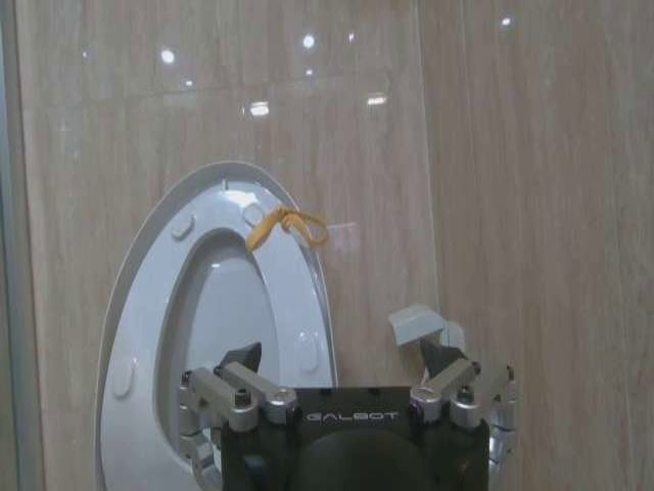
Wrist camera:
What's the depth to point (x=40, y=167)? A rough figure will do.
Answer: 87 cm
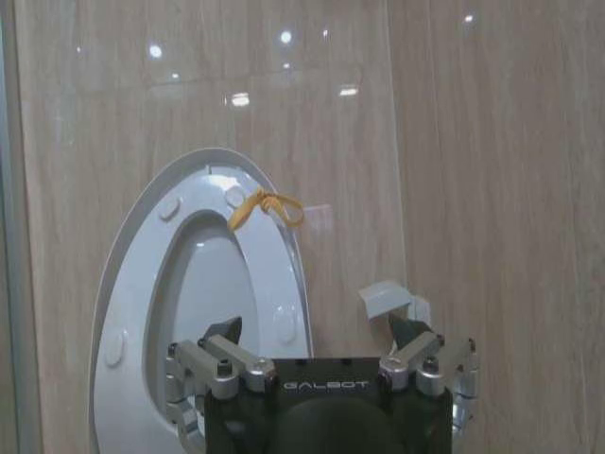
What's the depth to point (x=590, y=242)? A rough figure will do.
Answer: 31 cm
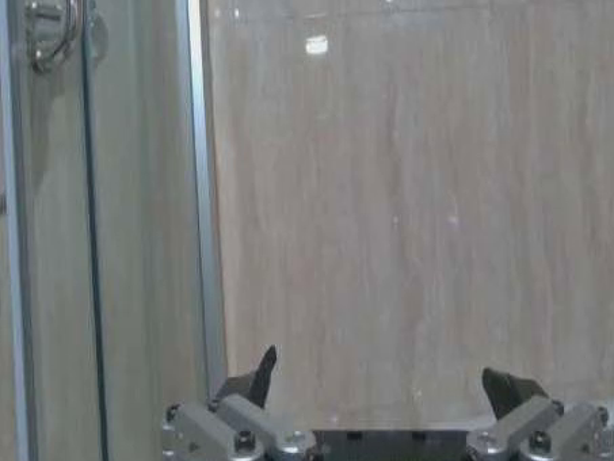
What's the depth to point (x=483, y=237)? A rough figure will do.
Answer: 87 cm
